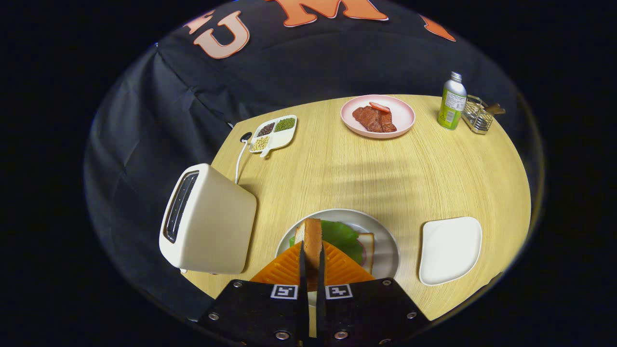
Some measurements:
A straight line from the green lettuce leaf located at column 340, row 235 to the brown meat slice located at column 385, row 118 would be 350 millimeters long.
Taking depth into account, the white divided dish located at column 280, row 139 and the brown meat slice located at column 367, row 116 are 261 millimeters apart.
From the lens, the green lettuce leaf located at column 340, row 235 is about 228 millimeters away.
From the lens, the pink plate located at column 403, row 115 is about 368 millimeters away.
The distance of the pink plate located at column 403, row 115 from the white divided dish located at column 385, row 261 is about 425 millimeters.
